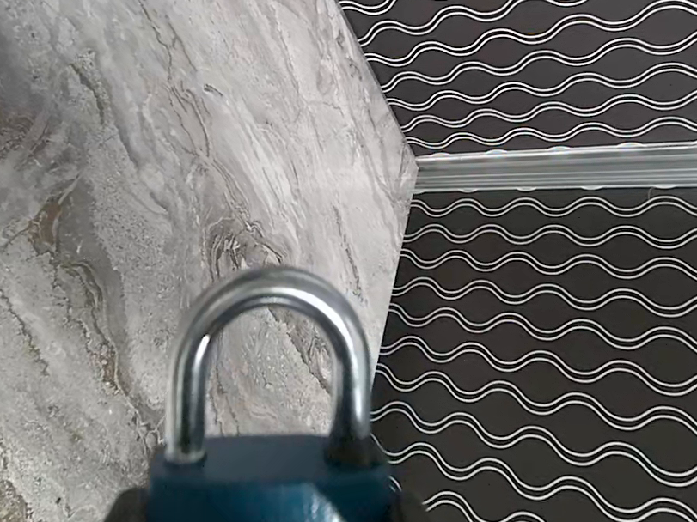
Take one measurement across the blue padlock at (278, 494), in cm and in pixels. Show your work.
True size ≈ 3.6 cm
Endpoints: (148, 494), (391, 494)
Size in the image = 391 - 148 = 243 px
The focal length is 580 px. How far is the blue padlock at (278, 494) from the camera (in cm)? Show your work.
Distance from the camera = focal length · true size / size in the image = 580 · 3.6 / 243 = 8.6 cm
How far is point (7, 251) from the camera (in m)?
0.31
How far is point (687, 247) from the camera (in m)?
0.66
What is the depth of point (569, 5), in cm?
60.4
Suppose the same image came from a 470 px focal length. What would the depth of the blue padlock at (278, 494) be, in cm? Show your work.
Distance from the camera = focal length · true size / size in the image = 470 · 3.6 / 243 = 7.0 cm
